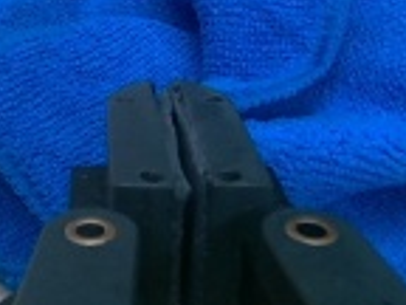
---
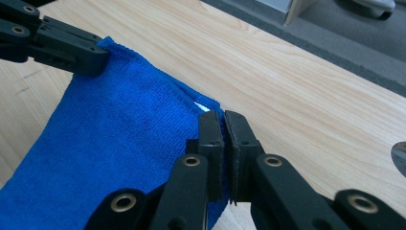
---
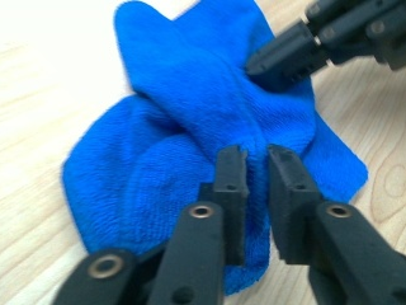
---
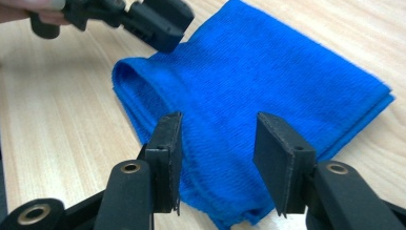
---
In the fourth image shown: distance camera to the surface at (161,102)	16.3 centimetres
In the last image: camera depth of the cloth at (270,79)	16.4 centimetres
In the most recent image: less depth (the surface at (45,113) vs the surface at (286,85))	the surface at (286,85)
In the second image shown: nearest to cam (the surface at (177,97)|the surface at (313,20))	the surface at (177,97)
